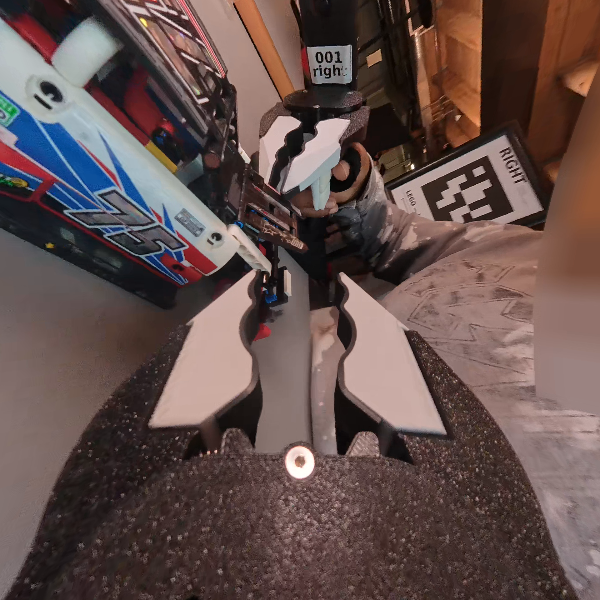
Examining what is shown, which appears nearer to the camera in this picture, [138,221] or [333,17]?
[138,221]

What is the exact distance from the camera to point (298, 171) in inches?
6.89

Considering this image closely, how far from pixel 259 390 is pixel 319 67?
0.29 metres

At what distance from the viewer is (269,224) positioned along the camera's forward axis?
144 mm

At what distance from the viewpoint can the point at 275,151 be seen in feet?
0.61

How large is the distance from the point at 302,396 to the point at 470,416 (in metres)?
0.19

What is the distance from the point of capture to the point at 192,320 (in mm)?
96

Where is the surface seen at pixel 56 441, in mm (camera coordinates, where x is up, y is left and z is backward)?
(-47, 81, -84)

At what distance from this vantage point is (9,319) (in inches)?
3.25

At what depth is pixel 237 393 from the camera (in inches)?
2.73

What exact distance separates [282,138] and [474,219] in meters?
0.59

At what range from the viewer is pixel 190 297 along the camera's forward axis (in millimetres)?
154

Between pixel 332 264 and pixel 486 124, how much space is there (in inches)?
187.09

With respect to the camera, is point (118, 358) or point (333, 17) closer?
point (118, 358)

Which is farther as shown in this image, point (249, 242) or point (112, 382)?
point (249, 242)

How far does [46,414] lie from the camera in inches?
3.30

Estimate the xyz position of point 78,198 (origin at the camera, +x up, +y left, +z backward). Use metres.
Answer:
(0.037, 0.080, -0.091)

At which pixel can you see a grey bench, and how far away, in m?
(81, 341), 0.098 m
